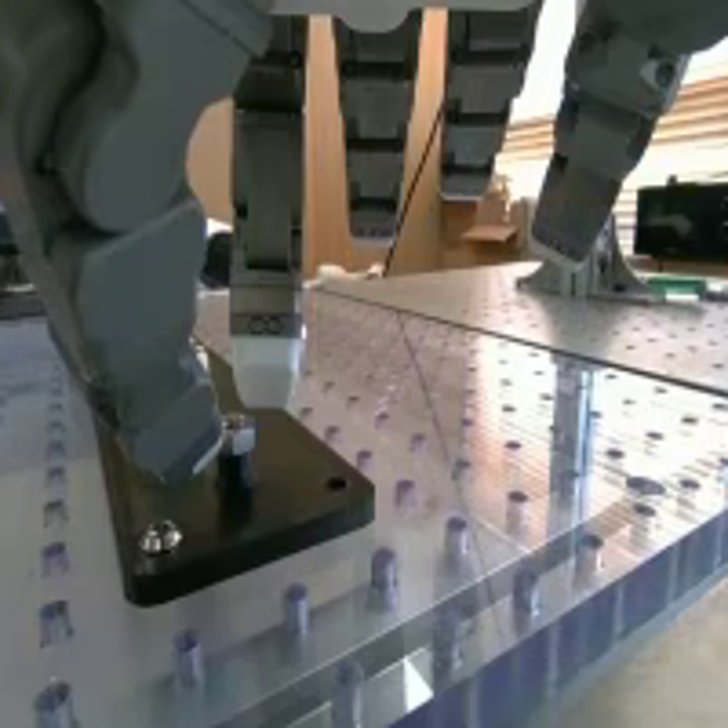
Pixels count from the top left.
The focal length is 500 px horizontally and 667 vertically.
In this image, is the black bar located at column 285, row 522 over 20 cm away from the camera?
no
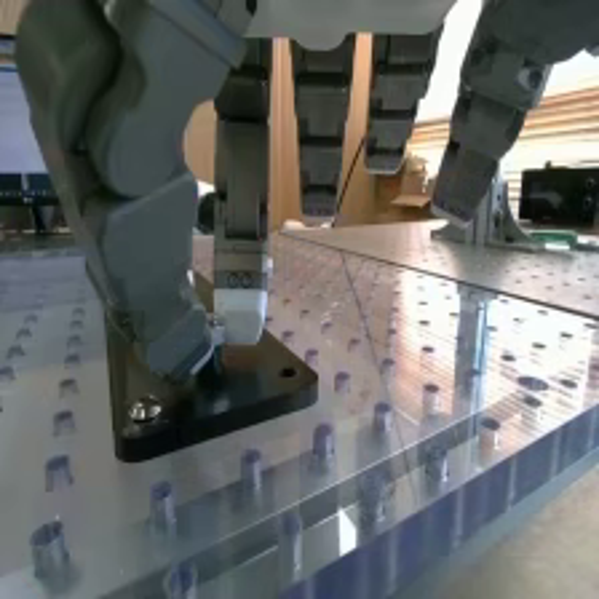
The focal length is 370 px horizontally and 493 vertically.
In this image, is the spot at pixel column 135, row 490 over 4 cm away from the camera?
yes
